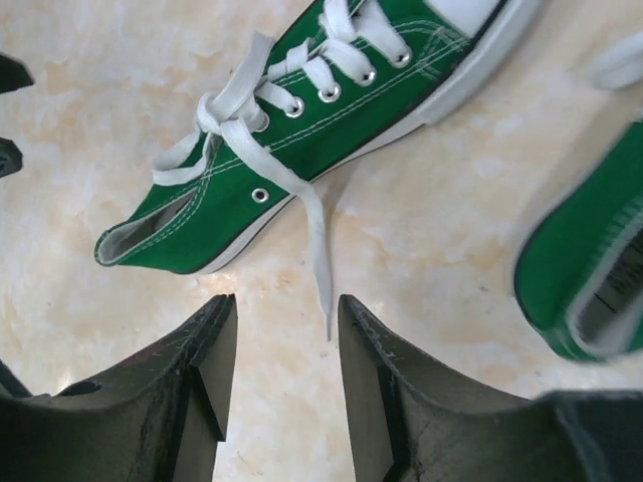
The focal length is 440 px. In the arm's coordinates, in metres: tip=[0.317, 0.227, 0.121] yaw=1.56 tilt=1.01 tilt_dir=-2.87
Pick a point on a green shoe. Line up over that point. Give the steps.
Green shoe: at (619, 260)
Spot straight below the gripper: (363, 294)
Offset right in the image ≈ 0.105 m
Offset up in the image ≈ 0.014 m
Image right, in the arm's axes = (cos(yaw), sin(yaw)) = (cos(1.56), sin(1.56)) = (0.011, 1.000)
Image up, in the arm's axes = (-sin(yaw), cos(yaw)) = (-1.000, 0.011)
Move = offset right · image right + offset up · image up = 0.105 · (0.011, 1.000) + 0.014 · (-1.000, 0.011) = (-0.013, 0.105) m
New position = tip + move = (0.317, 0.227) + (-0.013, 0.105) = (0.304, 0.332) m
Distance to move = √((-0.013)² + 0.105²) = 0.106 m
Already lined up (within 0.02 m)? 0.106 ≥ 0.02, so no
